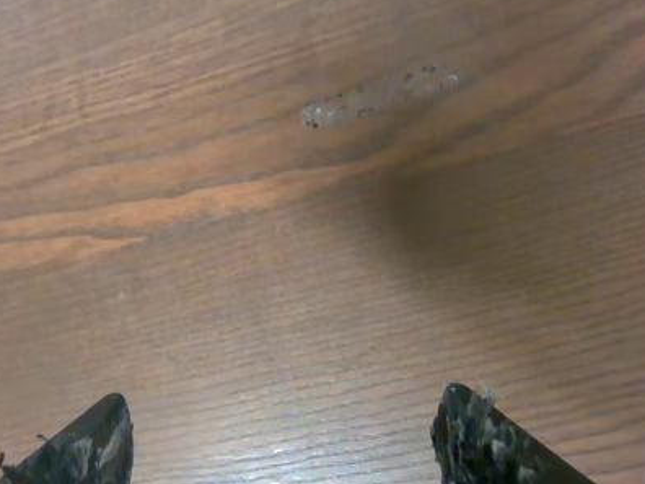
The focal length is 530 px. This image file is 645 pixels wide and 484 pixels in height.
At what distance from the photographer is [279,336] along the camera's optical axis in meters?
0.260

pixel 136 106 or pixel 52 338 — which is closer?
pixel 52 338

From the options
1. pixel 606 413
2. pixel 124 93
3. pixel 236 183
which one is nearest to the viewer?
pixel 606 413

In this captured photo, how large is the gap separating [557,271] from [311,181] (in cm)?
12.3

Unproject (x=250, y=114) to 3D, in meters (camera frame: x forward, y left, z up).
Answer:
(0.289, 0.040, 0.070)

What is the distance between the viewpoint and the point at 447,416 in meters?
0.096

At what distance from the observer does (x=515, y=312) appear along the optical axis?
24.8cm

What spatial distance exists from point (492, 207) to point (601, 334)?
73 mm

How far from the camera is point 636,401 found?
23.4 cm

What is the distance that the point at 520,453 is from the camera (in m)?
0.075

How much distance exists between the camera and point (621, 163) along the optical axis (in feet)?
0.846

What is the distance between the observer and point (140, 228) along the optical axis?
28.2 centimetres

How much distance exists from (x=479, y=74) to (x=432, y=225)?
0.271 ft

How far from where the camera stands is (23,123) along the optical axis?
30.8cm

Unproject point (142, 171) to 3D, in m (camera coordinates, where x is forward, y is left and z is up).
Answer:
(0.290, 0.101, 0.039)

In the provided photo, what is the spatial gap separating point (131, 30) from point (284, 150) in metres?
0.128

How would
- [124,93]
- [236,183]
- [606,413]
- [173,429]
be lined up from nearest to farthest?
[606,413], [173,429], [236,183], [124,93]

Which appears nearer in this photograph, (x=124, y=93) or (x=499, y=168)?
(x=499, y=168)

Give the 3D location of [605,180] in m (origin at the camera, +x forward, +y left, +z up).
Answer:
(0.257, -0.130, 0.028)

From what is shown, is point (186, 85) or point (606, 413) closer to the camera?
point (606, 413)

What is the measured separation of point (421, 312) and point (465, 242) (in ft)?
0.130

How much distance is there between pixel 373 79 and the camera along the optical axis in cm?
28.4

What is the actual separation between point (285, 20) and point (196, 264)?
0.146m
